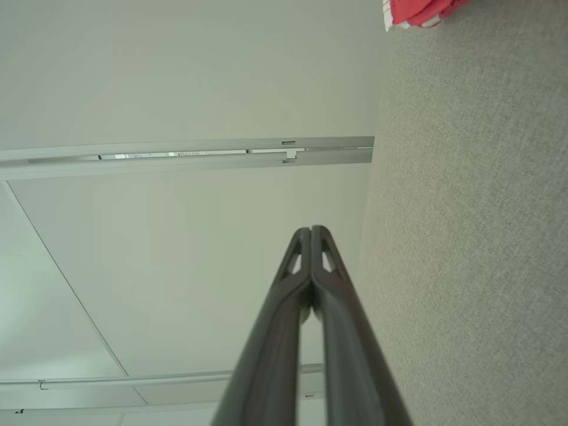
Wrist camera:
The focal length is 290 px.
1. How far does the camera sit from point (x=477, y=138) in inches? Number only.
7.0
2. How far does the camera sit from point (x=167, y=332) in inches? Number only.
38.6
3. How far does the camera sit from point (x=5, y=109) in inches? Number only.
25.8
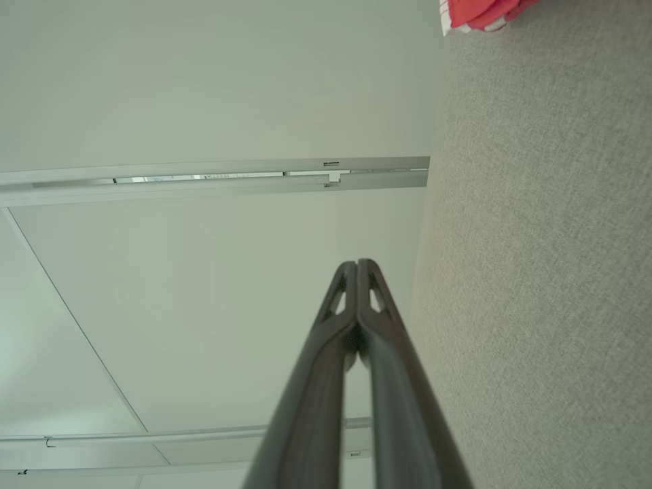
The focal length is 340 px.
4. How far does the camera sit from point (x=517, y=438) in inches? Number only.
8.8
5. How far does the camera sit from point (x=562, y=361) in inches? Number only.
7.0
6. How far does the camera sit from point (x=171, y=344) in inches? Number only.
37.0
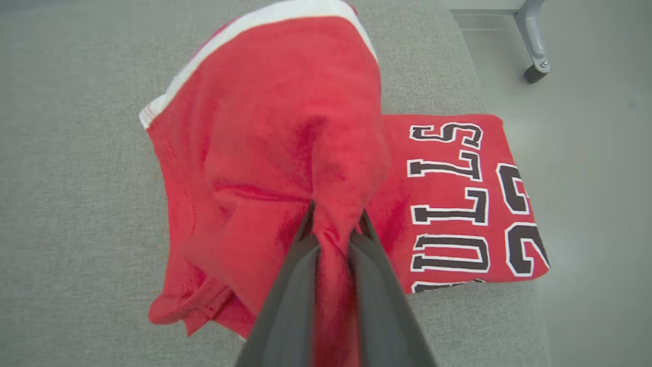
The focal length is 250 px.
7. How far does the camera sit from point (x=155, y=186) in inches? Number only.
7.4
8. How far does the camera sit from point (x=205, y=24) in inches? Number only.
9.3
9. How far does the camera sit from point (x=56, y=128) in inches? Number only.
7.5
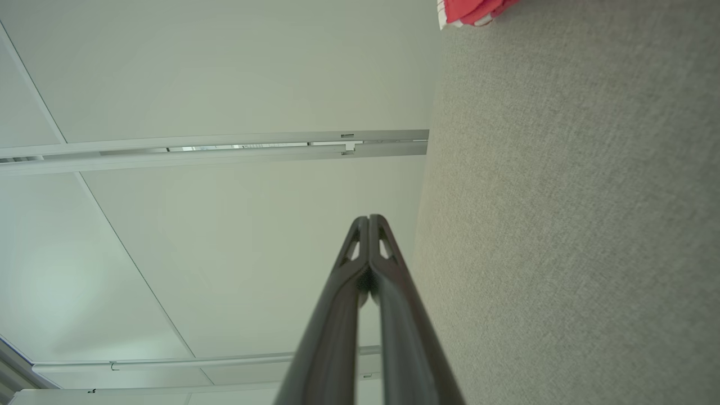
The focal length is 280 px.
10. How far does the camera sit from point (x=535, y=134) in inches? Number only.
7.0
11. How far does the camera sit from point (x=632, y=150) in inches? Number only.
4.7
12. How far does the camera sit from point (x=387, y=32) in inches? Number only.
23.9
